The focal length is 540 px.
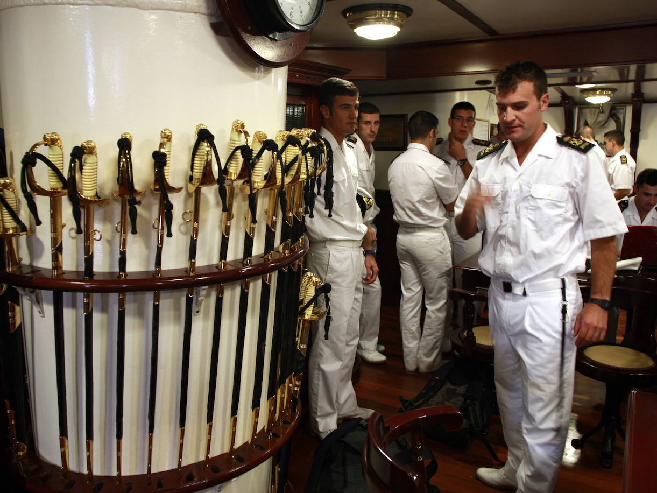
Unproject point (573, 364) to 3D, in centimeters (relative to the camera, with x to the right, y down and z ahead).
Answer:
(91, 44, 203)

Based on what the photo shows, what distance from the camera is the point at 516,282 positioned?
6.78 feet

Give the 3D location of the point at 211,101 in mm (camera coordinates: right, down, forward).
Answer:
(-268, -331, 1225)

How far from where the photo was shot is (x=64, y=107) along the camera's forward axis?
1113mm

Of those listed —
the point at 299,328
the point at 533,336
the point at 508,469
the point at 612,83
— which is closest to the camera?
the point at 299,328

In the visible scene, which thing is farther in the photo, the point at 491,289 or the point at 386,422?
the point at 491,289

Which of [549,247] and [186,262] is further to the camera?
[549,247]

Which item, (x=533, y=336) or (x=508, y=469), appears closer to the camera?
(x=533, y=336)

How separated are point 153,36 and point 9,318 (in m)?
0.71

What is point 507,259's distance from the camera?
6.85 ft

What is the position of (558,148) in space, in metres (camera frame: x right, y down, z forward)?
(0.86, -0.37, 2.05)

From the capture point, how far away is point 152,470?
1310mm

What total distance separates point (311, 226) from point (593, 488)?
1.73 m

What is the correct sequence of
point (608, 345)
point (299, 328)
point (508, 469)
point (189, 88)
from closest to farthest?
point (189, 88), point (299, 328), point (508, 469), point (608, 345)

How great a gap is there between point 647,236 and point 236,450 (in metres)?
3.16

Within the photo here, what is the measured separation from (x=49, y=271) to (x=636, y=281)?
273 cm

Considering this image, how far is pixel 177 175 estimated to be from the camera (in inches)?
47.2

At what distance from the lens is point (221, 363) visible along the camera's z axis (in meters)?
1.36

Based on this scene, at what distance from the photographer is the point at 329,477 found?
2.09 m

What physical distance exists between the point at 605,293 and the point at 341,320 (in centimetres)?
115

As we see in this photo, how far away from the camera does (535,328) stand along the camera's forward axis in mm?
1998

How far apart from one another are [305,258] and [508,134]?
108cm

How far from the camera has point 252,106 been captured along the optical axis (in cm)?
131
